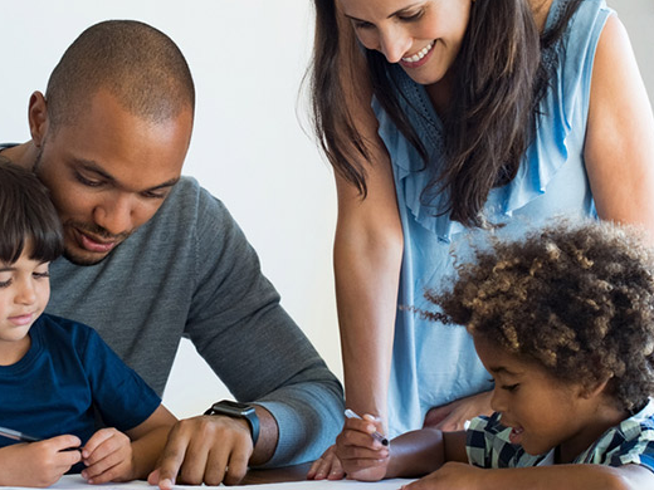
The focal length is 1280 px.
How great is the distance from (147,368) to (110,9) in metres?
1.43

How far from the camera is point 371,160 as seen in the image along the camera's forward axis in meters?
1.68

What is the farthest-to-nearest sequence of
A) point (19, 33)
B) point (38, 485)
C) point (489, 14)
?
point (19, 33) → point (489, 14) → point (38, 485)

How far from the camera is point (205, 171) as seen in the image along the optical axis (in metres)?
3.17

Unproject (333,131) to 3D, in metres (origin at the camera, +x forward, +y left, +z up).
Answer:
(1.67, -0.01, 0.15)

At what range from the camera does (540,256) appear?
1301mm

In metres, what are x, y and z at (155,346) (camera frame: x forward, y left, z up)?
(1.63, 0.22, -0.13)

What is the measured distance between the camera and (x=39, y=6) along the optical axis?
2.72 m

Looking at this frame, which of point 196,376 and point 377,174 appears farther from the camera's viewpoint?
point 196,376

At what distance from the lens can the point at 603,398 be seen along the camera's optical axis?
1275 millimetres

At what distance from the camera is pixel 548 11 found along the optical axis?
1.62m

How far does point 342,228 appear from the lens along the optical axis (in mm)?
1686

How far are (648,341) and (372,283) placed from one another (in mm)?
489

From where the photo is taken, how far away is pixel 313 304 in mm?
3552

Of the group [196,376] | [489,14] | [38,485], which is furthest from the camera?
[196,376]

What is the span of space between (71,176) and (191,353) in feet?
5.79

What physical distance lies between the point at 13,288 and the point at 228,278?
35cm

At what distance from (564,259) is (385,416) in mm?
433

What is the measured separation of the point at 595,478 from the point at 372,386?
52cm

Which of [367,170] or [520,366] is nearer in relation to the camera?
[520,366]

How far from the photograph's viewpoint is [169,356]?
165cm

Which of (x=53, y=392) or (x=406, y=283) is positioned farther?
(x=406, y=283)

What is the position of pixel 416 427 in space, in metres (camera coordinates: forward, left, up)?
(1.74, -0.12, -0.25)
